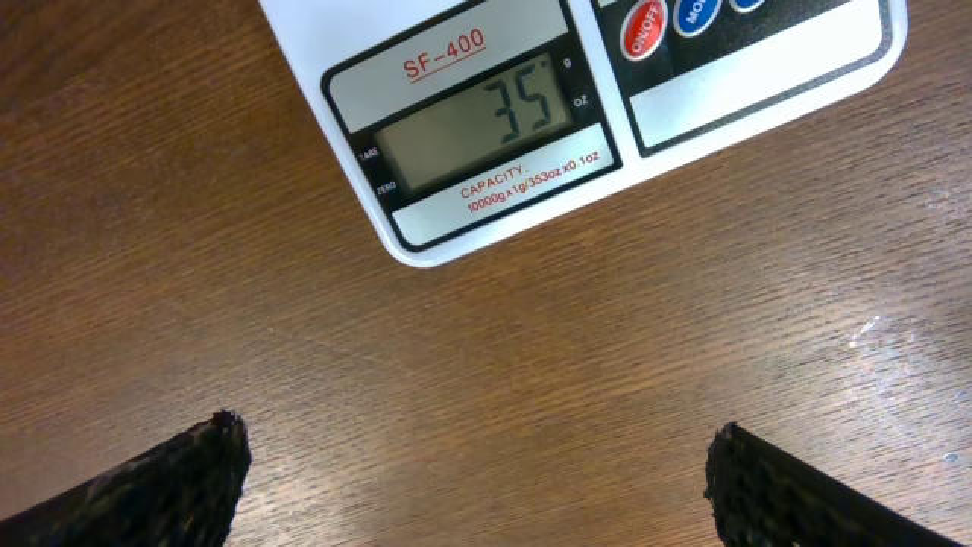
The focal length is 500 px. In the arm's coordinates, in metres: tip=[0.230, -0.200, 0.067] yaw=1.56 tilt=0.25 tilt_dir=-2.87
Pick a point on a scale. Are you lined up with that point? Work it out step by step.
Scale: pixel (504, 107)
Spot straight below the gripper: (499, 325)
Offset right in the image ≈ 0.001 m
Offset up in the image ≈ 0.070 m
Image right, in the arm's axes = (cos(yaw), sin(yaw)) = (cos(1.56), sin(1.56)) = (0.011, 1.000)
Image up, in the arm's axes = (-sin(yaw), cos(yaw)) = (-1.000, 0.011)
Move = offset right * image right + offset up * image up = 0.001 * (0.011, 1.000) + 0.070 * (-1.000, 0.011) = (-0.070, 0.002) m
New position = tip + move = (0.230, -0.200) + (-0.070, 0.002) = (0.160, -0.198) m
Distance to move = sqrt((-0.070)^2 + 0.002^2) = 0.070 m
Lined up (within 0.02 m)? 0.070 >= 0.02, so no
